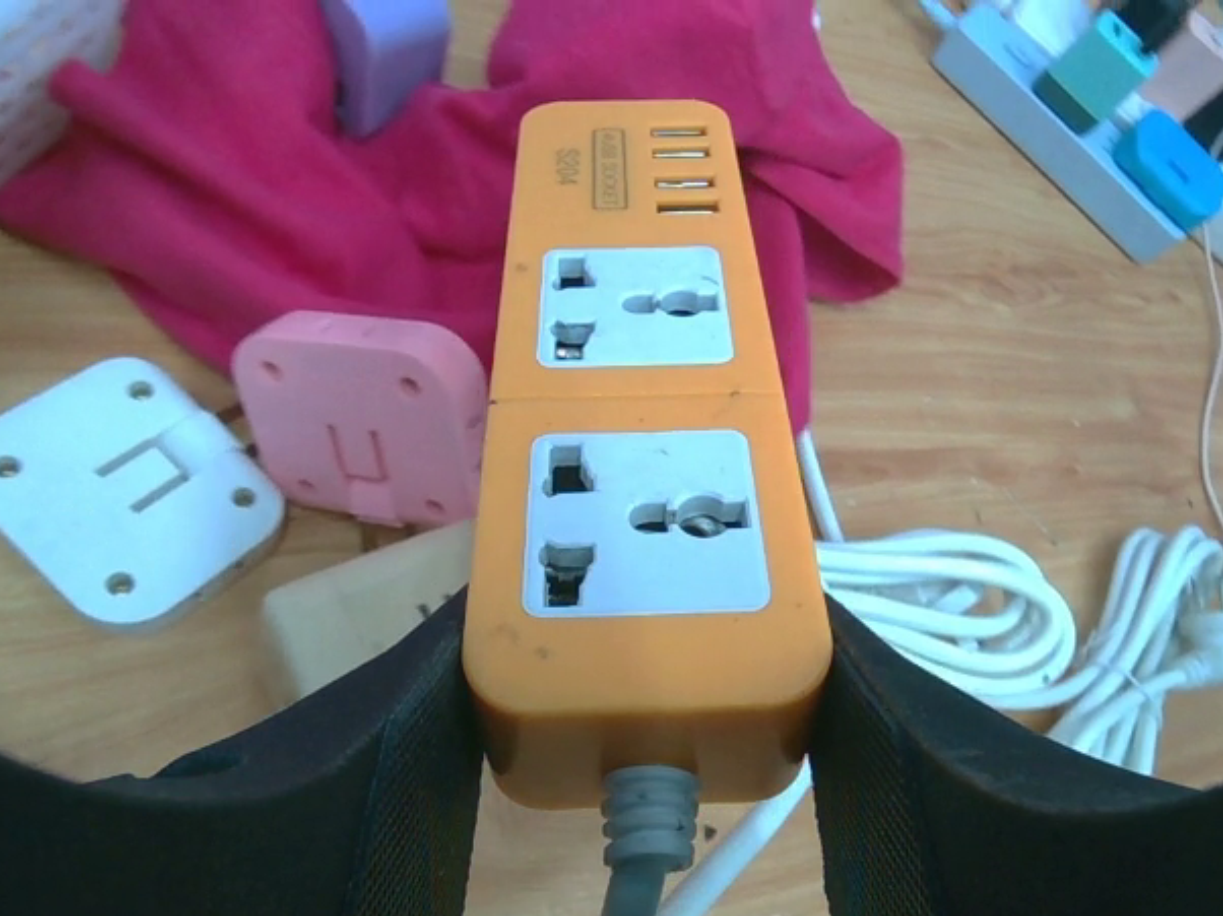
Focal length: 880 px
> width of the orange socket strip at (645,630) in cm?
approx. 4.7 centimetres
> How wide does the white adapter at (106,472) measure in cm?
approx. 6.7 centimetres
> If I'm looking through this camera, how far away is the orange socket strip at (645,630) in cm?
approx. 11.3 centimetres
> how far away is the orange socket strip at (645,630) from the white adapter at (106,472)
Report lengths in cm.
approx. 17.7 centimetres
